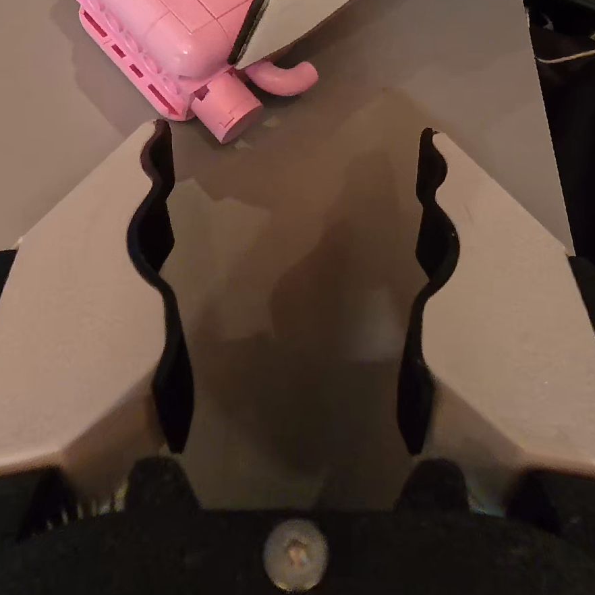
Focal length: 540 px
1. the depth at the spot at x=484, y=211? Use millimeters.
100 mm
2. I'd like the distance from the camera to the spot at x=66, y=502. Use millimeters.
68 mm
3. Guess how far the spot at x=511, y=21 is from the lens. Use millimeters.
207 mm
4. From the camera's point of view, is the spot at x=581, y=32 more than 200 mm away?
Yep
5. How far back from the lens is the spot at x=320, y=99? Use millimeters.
175 mm
